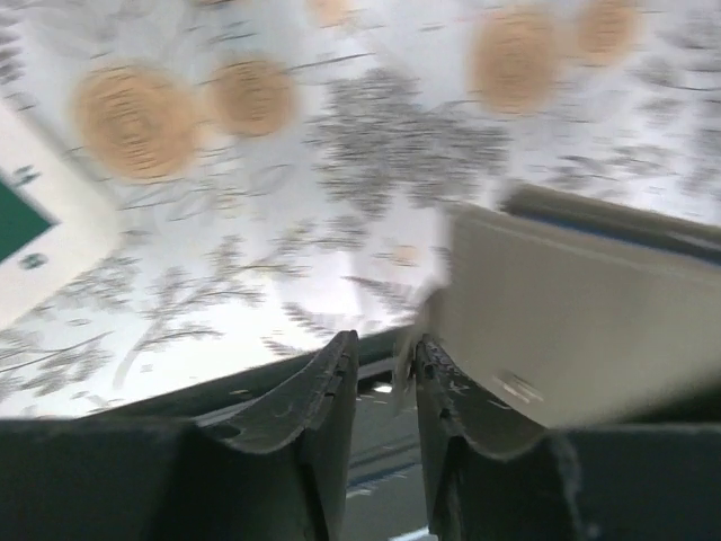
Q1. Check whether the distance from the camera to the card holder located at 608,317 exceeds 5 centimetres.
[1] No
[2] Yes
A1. [2] Yes

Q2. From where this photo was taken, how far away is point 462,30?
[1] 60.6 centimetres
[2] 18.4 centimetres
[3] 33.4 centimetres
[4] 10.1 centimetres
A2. [2] 18.4 centimetres

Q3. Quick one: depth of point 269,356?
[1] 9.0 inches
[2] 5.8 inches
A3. [1] 9.0 inches

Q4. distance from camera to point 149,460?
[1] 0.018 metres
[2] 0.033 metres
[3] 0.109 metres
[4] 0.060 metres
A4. [2] 0.033 metres

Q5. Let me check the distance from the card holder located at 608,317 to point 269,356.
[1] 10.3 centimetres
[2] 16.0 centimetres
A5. [2] 16.0 centimetres

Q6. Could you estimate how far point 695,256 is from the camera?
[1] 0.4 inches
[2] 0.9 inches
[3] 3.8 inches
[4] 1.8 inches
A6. [3] 3.8 inches

